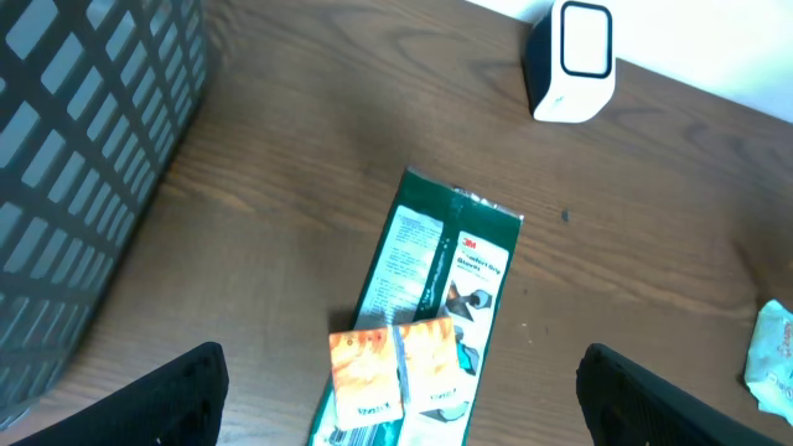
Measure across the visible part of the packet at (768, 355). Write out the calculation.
True size ≈ 13.2 cm
Edge pixels: (768, 301), (768, 411)
Size in the image = 411 − 301 = 110 px
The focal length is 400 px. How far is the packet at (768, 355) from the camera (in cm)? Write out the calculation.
Depth = focal length × true size / size in the image = 400 × 13.2 / 110 = 48.0 cm
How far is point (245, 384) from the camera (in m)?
0.341
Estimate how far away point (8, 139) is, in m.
0.165
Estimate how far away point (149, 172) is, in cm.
32.7
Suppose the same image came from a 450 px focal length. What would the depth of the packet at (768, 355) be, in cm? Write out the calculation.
Depth = focal length × true size / size in the image = 450 × 13.2 / 110 = 54.0 cm
